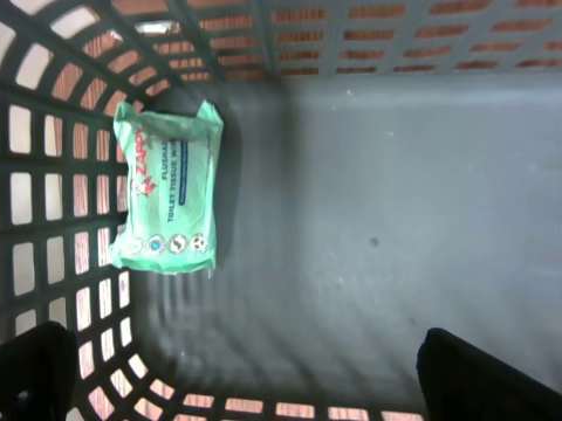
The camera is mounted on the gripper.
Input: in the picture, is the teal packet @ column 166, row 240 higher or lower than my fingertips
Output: The teal packet @ column 166, row 240 is higher in the picture.
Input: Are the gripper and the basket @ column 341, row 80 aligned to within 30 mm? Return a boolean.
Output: False
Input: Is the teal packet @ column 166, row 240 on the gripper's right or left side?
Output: The answer is left.
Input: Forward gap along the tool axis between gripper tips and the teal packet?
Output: 144 mm from the fingertips.
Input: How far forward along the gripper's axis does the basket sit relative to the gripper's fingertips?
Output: I'd say 195 mm.
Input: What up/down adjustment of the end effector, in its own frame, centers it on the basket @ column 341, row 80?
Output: The gripper should go 40 mm up.
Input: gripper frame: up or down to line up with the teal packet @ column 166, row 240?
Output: It's down.
